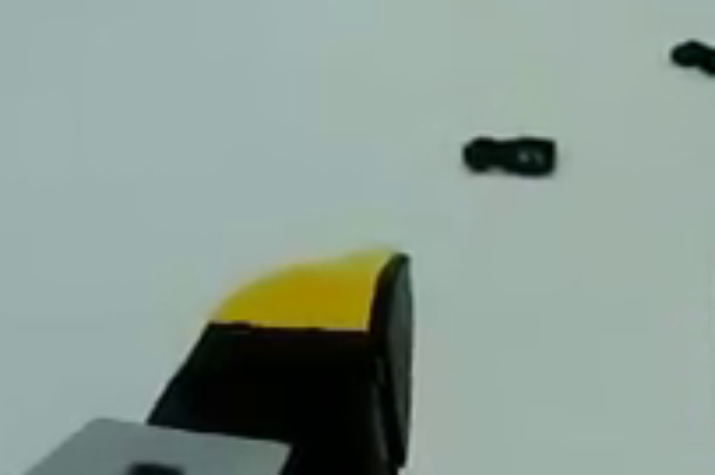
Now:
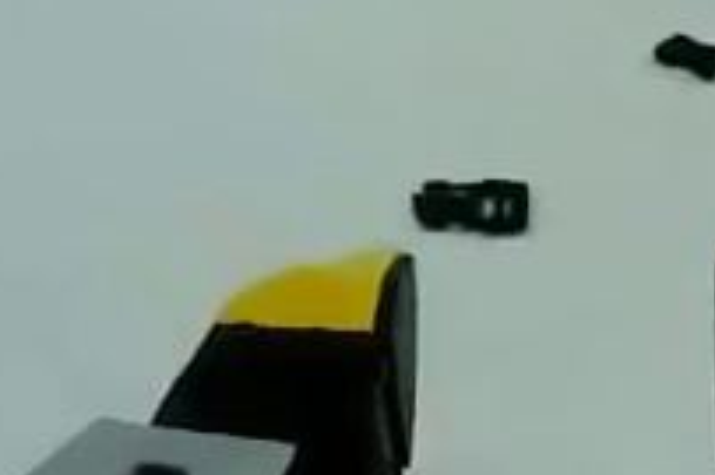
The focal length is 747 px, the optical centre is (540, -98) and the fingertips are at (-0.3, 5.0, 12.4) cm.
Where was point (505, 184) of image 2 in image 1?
[536, 140]
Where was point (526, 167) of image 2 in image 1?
[555, 134]
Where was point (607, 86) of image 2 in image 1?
[631, 92]
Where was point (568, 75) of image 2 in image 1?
[595, 83]
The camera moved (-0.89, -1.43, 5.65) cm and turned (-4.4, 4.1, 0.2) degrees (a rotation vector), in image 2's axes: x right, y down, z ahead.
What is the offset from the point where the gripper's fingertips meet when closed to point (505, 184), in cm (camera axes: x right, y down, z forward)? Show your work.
Same point in image 1: (536, 140)
Lens distortion: large, but it has little effect on this depth
Without the rotation = (536, 140) rotated by (4.4, -4.1, -0.2) degrees = (484, 79)
Disparity in y = 79 - 184 = -105 px
Pixels from centre = 79 - (-98) = 177 px
Depth = (focal length × move down - pixels from centre × move ahead) / disparity = (747 × (-1.43) - 177 × 5.65) / (-105) = (-1068.21 - 1000.05) / (-105) = -2068.26 / (-105) = 19.7 cm
Right of the camera ≈ -1.0 cm
Down from the camera ≈ 7.9 cm
Offset = (right, down, depth) - fingertips = (-1.0, 7.9, 19.7) - (-0.3, 5.0, 12.4) = (-0.7, 2.9, 7.3) cm
Between the fingers? no
